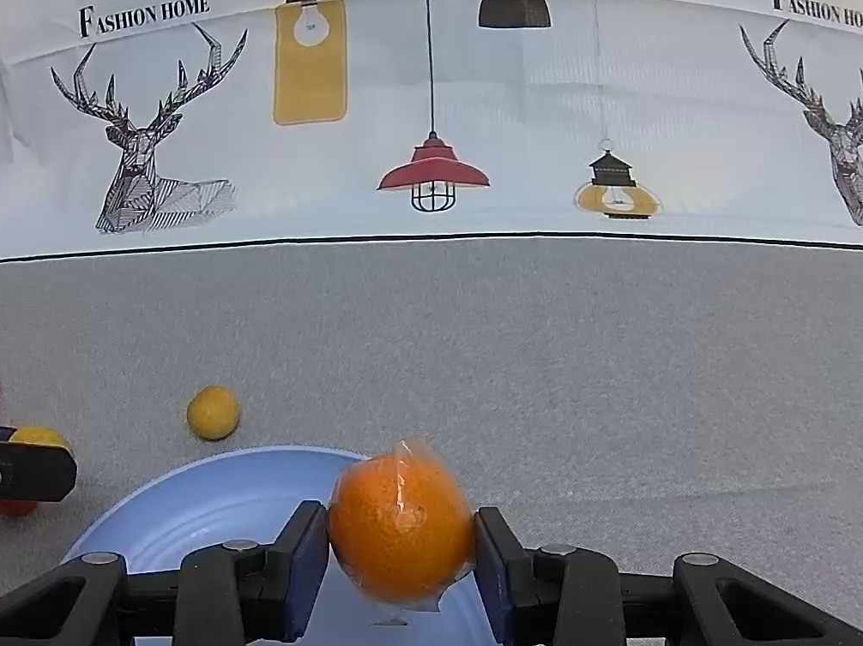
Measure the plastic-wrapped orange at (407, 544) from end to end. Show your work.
True size ≈ 3.4 cm
Edge pixels: (372, 458), (430, 597)
Size in pixels = sqrt((430 - 372)^2 + (597 - 458)^2) = 151 px
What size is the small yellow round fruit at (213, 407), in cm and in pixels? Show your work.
True size ≈ 2.8 cm
Edge pixels: (213, 385), (213, 439)
Size in pixels = 439 - 385 = 54 px
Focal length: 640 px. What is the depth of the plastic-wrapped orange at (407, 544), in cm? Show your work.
Depth = focal length * true size / size in pixels = 640 * 3.4 / 151 = 14.4 cm
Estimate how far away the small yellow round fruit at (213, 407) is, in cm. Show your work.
Depth = focal length * true size / size in pixels = 640 * 2.8 / 54 = 33.2 cm
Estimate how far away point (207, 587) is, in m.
0.084
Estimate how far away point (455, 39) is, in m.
0.467
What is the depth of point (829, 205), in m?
0.431
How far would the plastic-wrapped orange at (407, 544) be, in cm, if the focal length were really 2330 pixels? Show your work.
Depth = focal length * true size / size in pixels = 2330 * 3.4 / 151 = 52.5 cm
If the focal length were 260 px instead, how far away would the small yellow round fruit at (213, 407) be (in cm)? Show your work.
Depth = focal length * true size / size in pixels = 260 * 2.8 / 54 = 13.5 cm
